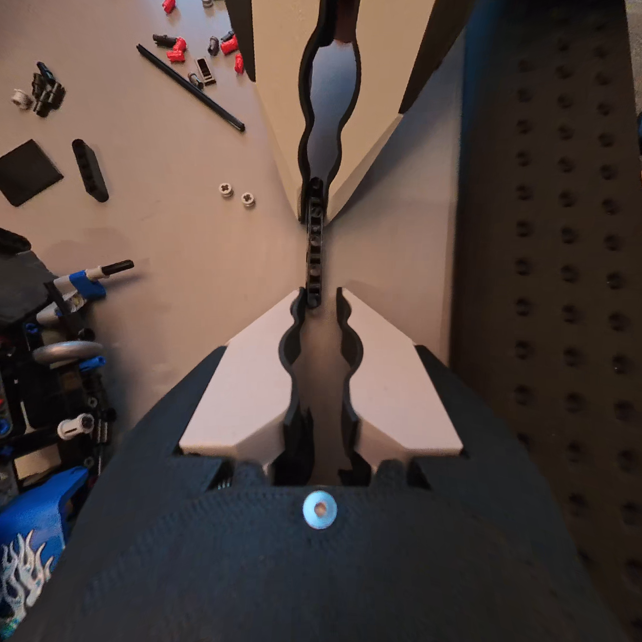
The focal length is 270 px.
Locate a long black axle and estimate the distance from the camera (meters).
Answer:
(190,87), 0.176 meters

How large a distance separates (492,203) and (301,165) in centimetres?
10.6

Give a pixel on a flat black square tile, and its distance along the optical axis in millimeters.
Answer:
[26,172], 165 millimeters

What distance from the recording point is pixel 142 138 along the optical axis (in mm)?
174

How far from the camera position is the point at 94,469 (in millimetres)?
118

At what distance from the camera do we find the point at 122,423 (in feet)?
0.466

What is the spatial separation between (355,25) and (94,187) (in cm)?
15.9

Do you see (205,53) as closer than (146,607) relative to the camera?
No

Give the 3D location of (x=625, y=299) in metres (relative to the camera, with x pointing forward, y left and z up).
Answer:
(0.137, -0.154, 0.011)

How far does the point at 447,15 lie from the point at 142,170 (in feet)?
0.564

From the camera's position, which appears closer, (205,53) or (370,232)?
(370,232)

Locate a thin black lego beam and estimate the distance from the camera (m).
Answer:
(314, 248), 0.151 m

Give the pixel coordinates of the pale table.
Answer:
(194, 248)

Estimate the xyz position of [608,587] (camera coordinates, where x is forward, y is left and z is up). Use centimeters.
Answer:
(11.3, -12.0, -11.0)

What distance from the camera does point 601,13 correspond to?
0.172 m

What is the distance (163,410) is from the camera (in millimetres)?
72

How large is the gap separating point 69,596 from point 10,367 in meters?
0.110

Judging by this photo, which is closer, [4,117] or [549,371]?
[549,371]

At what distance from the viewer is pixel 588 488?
12.0 cm

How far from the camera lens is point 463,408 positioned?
0.072 metres

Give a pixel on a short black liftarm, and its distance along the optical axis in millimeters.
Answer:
(90, 170), 160 millimeters

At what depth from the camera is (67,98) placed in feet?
0.584
